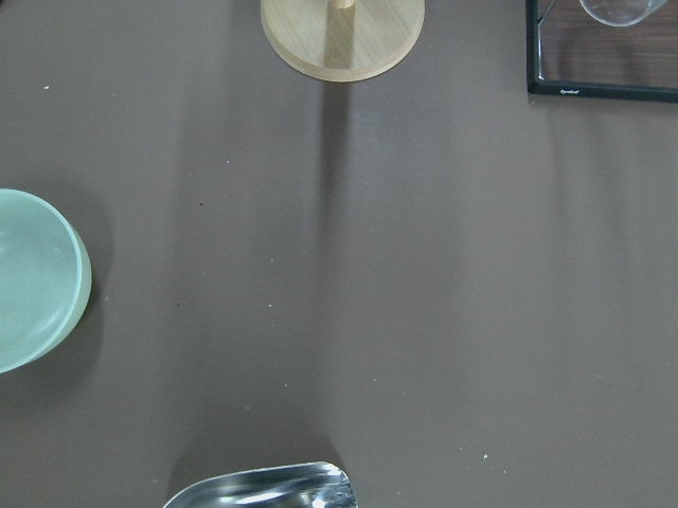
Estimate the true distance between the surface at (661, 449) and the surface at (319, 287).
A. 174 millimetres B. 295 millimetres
B
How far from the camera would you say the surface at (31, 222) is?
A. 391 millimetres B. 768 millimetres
A
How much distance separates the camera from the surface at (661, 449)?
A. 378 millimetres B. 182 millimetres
A
